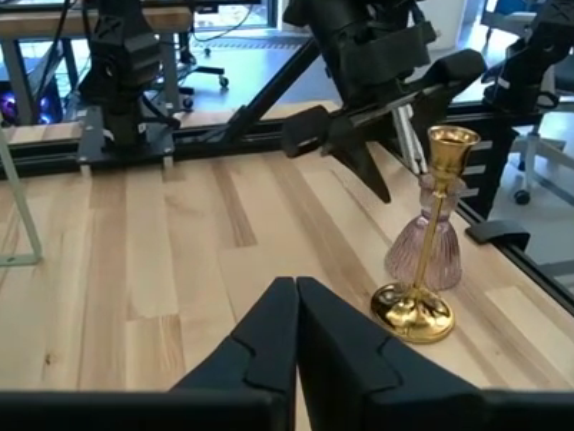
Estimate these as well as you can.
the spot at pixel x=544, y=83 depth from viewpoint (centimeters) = 85.0
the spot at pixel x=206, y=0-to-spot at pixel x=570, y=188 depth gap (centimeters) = 53.7
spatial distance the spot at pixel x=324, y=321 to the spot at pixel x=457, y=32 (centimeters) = 479.9
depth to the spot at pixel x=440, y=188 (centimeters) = 33.2
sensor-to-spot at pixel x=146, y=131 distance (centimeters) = 65.3
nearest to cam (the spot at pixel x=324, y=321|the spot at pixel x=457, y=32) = spot at pixel x=324, y=321
